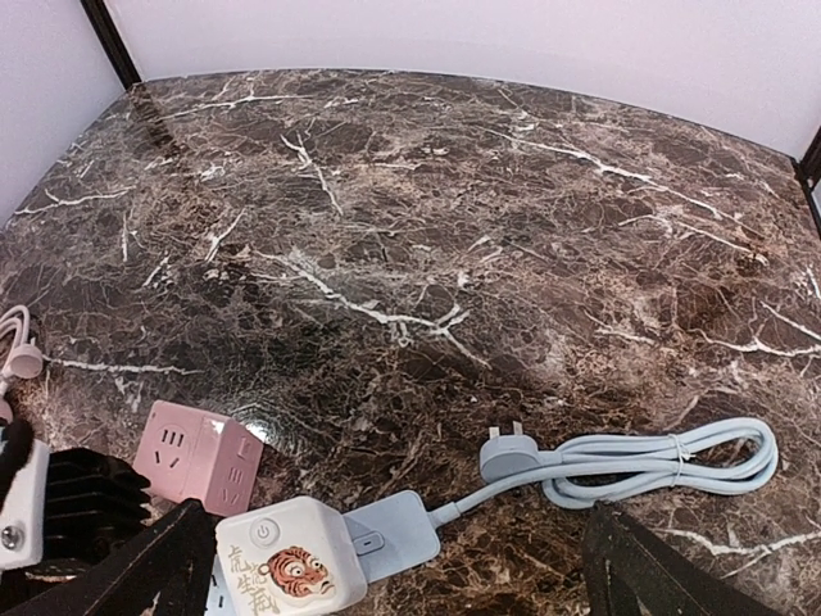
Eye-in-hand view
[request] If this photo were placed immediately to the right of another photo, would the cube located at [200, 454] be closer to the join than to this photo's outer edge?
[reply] yes
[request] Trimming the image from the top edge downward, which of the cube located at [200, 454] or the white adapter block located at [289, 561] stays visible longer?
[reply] the white adapter block
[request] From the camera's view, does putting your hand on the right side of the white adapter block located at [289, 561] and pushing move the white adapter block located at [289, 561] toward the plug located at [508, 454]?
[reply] no
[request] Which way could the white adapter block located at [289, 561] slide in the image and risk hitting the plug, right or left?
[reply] right
